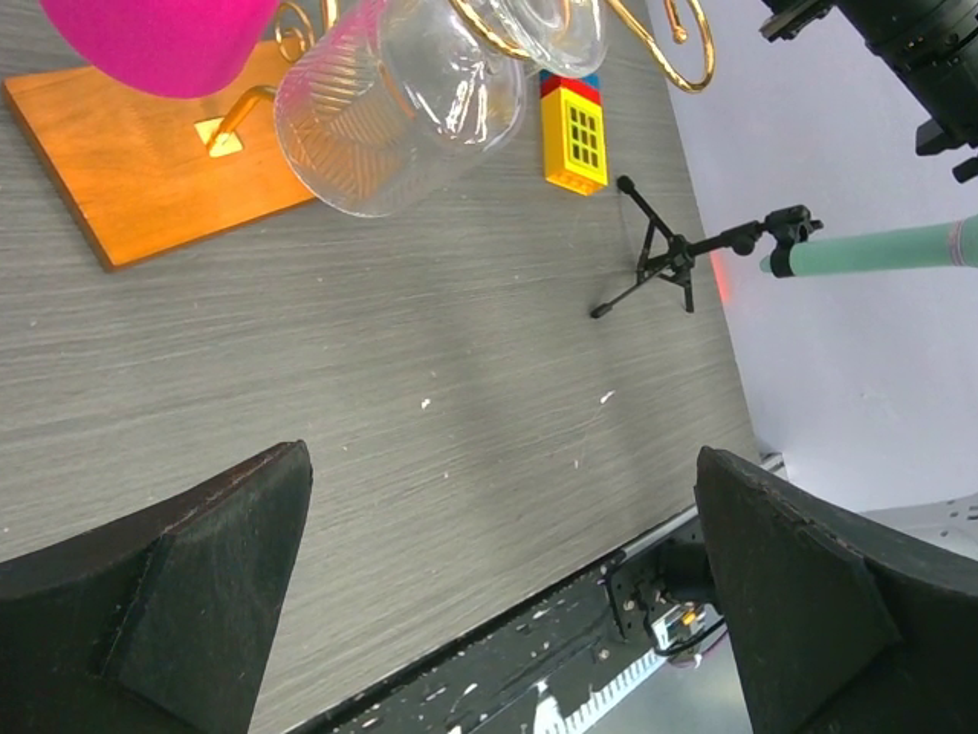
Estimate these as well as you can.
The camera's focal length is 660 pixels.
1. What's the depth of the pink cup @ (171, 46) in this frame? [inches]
9.6 in.
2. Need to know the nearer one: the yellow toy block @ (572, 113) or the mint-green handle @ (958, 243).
The mint-green handle.
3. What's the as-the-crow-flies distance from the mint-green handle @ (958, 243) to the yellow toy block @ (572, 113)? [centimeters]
38.9 cm.
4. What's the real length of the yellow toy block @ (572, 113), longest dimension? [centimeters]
10.8 cm.
